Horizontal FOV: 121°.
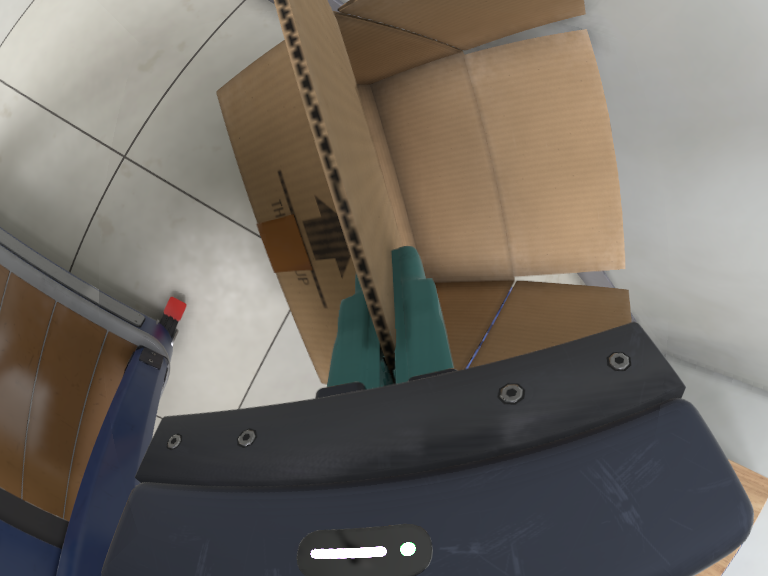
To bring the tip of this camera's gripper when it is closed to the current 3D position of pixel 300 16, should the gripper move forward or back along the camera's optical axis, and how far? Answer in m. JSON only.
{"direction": "back", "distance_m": 0.081}

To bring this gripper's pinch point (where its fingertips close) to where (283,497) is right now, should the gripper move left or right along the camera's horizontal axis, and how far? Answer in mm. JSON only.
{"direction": "left", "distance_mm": 20}

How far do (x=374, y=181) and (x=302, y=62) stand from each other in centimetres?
8.1

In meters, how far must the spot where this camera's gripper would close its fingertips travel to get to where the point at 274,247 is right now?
0.19

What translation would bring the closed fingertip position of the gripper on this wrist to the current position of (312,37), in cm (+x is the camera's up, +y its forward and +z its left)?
(6.1, -7.1, 2.3)

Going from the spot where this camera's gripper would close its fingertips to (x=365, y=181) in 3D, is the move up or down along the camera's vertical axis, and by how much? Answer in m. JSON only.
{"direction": "up", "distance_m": 0.029}

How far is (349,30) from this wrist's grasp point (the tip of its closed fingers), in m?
0.20

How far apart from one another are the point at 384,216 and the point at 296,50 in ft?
0.30

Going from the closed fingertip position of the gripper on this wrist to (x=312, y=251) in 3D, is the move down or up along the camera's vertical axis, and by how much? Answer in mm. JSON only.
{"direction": "up", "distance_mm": 22}

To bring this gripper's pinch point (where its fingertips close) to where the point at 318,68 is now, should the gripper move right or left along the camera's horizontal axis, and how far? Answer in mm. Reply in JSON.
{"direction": "left", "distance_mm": 20}

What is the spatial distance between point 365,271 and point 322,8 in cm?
11.3

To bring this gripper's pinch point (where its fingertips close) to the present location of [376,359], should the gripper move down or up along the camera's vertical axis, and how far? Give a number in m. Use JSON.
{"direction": "down", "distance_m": 0.026}

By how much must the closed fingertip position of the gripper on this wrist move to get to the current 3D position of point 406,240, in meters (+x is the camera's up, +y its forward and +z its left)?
(0.060, 0.354, -0.028)

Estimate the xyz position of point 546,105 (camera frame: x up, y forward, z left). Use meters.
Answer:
(0.208, 0.350, -0.185)

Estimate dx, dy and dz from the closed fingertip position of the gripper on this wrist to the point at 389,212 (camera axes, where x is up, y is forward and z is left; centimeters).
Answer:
(3.3, 3.5, 0.1)

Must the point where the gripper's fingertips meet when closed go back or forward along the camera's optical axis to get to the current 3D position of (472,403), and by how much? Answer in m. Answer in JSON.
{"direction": "back", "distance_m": 0.095}

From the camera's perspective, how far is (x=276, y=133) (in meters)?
0.25

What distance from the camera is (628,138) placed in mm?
421

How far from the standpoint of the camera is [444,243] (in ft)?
1.64

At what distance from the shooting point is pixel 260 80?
0.772 feet
